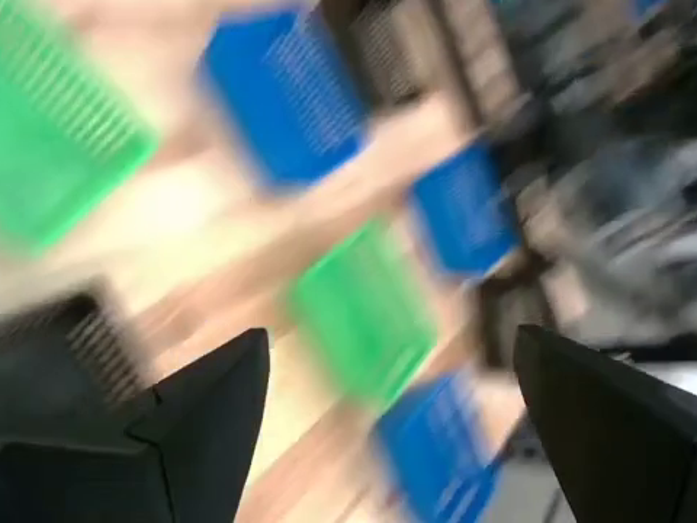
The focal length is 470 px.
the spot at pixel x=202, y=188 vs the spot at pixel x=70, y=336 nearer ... spot at pixel x=70, y=336
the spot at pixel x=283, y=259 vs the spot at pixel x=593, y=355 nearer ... spot at pixel x=593, y=355
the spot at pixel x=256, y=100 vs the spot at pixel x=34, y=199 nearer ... spot at pixel x=34, y=199
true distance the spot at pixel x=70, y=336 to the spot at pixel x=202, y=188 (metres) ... 0.158
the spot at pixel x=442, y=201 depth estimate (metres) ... 0.598
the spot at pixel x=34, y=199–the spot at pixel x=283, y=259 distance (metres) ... 0.208
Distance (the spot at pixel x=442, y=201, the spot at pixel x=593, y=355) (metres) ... 0.525
